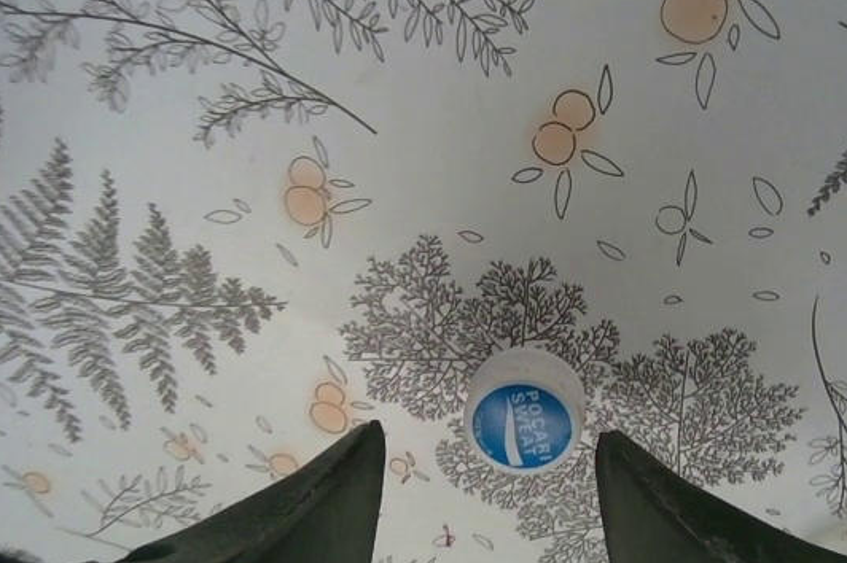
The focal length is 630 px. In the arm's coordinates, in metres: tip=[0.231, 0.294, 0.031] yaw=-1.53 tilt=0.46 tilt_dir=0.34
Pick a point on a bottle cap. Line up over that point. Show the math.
Bottle cap: pixel (524, 411)
Where the gripper would land: (491, 432)
Error right in the image ≈ 0.007 m
Error up in the image ≈ 0.007 m
Image right, in the arm's axes = (cos(yaw), sin(yaw)) = (cos(-1.53), sin(-1.53)) = (0.041, -0.999)
Image up, in the arm's axes = (-sin(yaw), cos(yaw)) = (0.999, 0.041)
Move = error right * image right + error up * image up = 0.007 * (0.041, -0.999) + 0.007 * (0.999, 0.041) = (0.007, -0.007) m
Target = tip + move = (0.231, 0.294) + (0.007, -0.007) = (0.238, 0.287) m
Distance to move = sqrt(0.007^2 + (-0.007)^2) = 0.010 m
Lined up already (within 0.02 m)? 0.010 < 0.02, so yes
